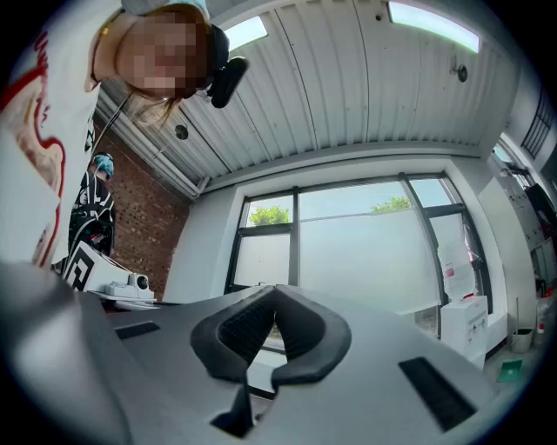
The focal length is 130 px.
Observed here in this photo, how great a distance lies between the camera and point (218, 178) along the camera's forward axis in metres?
2.37

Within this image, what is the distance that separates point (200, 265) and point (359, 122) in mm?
2875

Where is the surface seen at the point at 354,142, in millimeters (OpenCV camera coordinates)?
(1137, -1123, 1562)

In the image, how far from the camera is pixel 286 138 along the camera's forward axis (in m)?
1.68

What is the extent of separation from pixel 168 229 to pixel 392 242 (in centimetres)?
334.8

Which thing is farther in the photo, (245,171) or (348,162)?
(245,171)

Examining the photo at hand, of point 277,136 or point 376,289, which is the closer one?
point 376,289

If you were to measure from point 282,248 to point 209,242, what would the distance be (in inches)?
41.77

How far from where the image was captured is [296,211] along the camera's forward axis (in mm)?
1838

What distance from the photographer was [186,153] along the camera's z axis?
188.4cm

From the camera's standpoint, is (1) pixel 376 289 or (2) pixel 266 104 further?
(2) pixel 266 104

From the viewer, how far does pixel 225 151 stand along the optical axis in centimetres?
190.8

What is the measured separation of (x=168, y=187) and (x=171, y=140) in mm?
839

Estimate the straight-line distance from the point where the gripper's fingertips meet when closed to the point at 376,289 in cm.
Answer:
161.4

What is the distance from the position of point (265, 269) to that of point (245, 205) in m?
1.21

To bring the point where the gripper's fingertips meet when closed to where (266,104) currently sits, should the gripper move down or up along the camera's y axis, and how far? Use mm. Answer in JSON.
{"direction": "up", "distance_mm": 1447}

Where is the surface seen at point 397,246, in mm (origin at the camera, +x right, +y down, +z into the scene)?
(1420, 312, 1194)

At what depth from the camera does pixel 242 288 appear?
61.90 inches

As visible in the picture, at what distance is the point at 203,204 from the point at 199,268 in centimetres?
126.9

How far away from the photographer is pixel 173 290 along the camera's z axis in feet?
5.18

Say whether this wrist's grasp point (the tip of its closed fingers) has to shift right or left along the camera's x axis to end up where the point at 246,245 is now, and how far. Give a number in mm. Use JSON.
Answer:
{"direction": "left", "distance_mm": 430}

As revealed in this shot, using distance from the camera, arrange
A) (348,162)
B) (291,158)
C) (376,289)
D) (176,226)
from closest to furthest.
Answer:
(376,289) < (348,162) < (291,158) < (176,226)

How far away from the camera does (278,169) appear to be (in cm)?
191.0

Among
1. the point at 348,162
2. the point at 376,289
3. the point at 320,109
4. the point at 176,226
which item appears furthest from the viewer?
the point at 176,226

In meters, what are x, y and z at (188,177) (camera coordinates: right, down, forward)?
(-1.800, -0.869, 2.346)

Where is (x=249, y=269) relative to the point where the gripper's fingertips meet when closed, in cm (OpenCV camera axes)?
(-35.5, 63.5, 160.5)

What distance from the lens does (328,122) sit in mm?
1399
